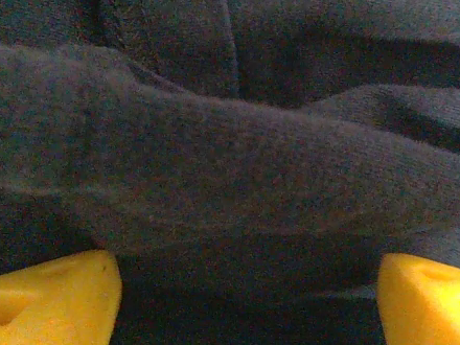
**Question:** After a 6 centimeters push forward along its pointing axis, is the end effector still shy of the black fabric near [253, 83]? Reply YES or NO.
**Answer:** NO.

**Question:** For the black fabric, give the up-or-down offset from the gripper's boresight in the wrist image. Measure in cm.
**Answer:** up by 3.6

